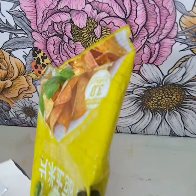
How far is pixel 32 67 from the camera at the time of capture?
0.56 meters

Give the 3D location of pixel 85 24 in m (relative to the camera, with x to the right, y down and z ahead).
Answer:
(-0.029, -0.153, 0.440)

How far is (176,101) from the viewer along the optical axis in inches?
20.38

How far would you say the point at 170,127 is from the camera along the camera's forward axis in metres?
0.58

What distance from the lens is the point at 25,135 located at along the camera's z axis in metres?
0.71

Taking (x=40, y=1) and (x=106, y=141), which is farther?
(x=40, y=1)

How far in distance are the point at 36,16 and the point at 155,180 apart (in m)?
0.47

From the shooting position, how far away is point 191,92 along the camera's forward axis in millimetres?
490

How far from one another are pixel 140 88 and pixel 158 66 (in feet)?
0.25

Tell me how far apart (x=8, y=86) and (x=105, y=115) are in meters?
0.62

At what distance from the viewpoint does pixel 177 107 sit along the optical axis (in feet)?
1.73

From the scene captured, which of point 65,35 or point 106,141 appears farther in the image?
point 65,35

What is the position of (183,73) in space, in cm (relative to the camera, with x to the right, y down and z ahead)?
(19.1, -5.1, 46.2)

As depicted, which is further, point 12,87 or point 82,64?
point 12,87

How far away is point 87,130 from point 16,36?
487 millimetres

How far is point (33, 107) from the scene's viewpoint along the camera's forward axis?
0.68m

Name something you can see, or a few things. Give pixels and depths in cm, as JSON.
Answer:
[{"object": "yellow snack packet", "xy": [80, 121], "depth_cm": 10.2}]

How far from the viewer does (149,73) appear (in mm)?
481
